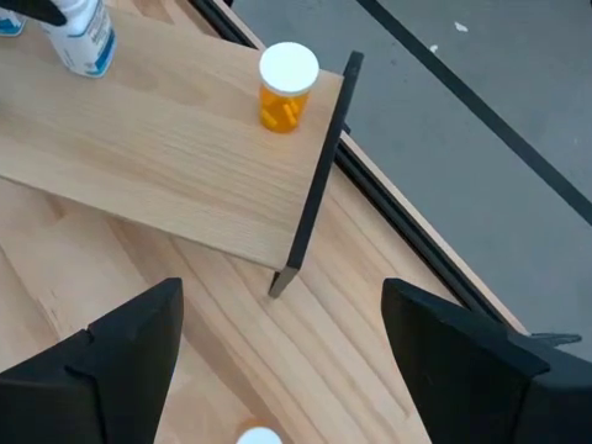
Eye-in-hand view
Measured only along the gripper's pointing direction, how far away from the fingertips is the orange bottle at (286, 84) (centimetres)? 21.7
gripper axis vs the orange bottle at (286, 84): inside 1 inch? No
